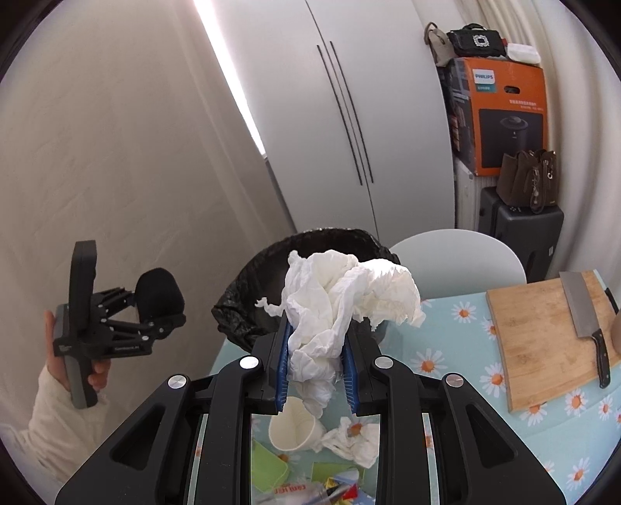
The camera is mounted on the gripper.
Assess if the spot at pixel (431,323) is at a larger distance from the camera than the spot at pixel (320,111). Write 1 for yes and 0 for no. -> 0
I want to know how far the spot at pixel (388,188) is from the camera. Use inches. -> 48.1
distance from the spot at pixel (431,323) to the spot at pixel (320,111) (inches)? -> 42.1
